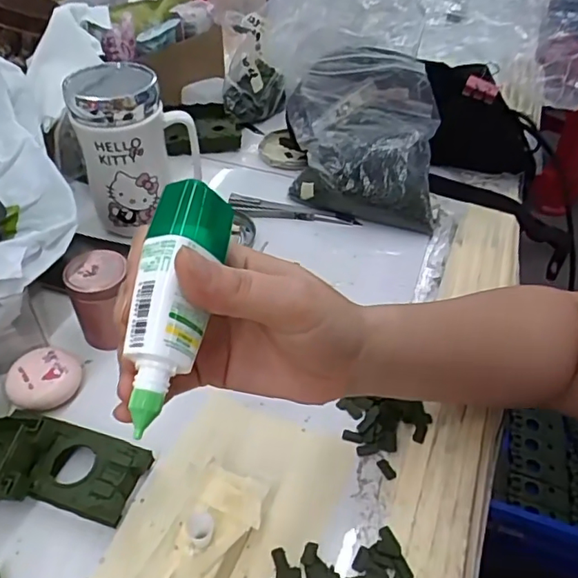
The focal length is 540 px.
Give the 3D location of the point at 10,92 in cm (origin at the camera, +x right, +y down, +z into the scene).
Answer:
(-22.6, -15.9, 43.7)

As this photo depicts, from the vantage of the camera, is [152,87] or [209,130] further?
[209,130]

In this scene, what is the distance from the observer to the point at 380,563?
306mm

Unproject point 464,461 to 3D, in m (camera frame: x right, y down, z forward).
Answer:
(0.114, 0.113, 0.351)

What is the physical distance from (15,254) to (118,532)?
0.618ft

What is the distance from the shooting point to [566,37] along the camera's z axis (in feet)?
2.131

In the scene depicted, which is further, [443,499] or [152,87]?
[152,87]

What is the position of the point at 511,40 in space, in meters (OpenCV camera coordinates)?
(0.297, -0.333, 0.720)

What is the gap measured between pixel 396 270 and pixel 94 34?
426 millimetres

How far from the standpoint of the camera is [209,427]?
14.40 inches

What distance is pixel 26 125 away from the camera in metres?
0.432

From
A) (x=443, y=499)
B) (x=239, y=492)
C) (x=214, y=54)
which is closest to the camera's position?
(x=239, y=492)

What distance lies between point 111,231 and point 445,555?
390 mm

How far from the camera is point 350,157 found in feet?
1.710

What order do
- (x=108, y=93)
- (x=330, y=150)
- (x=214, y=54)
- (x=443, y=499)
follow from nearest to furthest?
(x=443, y=499) < (x=108, y=93) < (x=330, y=150) < (x=214, y=54)

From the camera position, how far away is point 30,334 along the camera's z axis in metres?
0.390

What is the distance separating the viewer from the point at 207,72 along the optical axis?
71.2 cm

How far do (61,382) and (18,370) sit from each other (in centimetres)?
3.3

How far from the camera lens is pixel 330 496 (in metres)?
0.336

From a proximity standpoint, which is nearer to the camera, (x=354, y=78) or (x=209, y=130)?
(x=354, y=78)

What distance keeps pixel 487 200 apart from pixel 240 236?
261 mm

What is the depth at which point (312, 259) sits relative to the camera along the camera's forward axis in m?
0.569

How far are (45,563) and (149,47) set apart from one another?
554 millimetres
